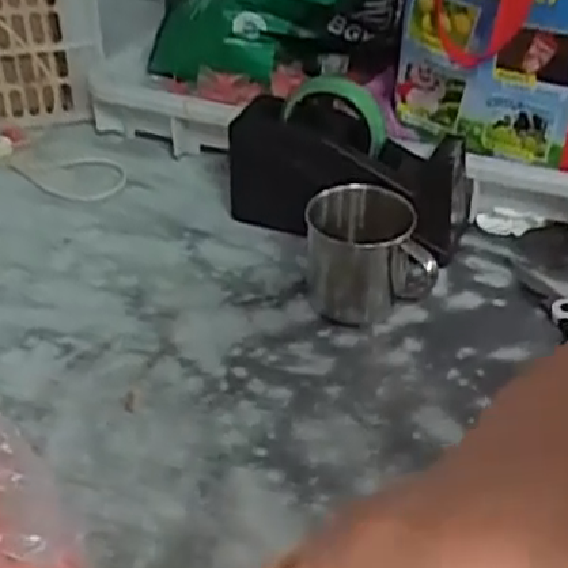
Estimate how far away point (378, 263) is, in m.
0.653
